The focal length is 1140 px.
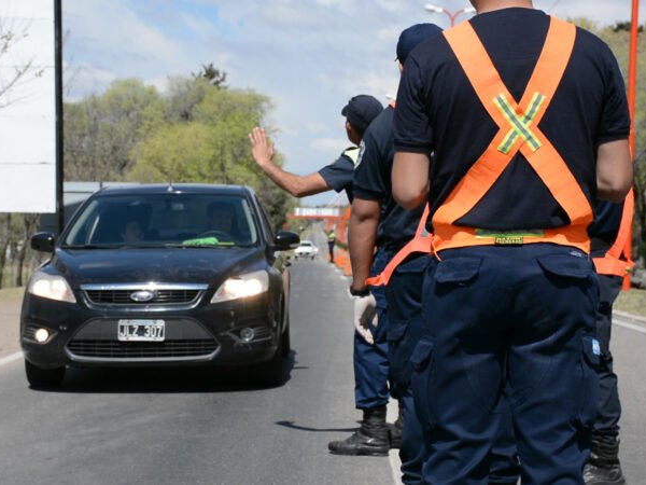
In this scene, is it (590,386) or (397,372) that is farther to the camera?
(397,372)

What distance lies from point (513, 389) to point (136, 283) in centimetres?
543

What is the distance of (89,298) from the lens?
27.5 ft

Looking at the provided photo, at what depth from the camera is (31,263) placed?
157ft

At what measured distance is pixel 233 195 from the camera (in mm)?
10150

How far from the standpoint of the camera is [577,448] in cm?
332

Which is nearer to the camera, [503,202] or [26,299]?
[503,202]

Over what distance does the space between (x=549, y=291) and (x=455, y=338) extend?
29cm

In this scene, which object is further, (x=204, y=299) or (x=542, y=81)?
(x=204, y=299)

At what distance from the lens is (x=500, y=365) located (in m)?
3.30

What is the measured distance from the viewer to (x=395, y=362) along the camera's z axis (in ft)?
15.4

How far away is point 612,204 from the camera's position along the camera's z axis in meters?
5.69

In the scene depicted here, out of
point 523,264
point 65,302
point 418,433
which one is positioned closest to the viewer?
point 523,264

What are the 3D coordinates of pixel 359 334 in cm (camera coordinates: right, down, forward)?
(19, 49, 605)

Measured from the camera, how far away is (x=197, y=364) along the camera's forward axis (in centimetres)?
847

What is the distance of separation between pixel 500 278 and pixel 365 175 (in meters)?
2.08

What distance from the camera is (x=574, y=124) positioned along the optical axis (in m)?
3.31

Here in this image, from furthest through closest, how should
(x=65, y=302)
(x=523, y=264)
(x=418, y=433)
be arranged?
(x=65, y=302) → (x=418, y=433) → (x=523, y=264)

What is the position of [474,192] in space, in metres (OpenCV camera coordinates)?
(0.43, -0.14, 3.28)

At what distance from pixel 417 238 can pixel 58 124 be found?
2297 cm

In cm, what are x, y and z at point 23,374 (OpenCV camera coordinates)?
(-260, 115, 984)

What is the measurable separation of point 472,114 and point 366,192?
6.32 ft

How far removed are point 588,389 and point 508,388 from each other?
226mm
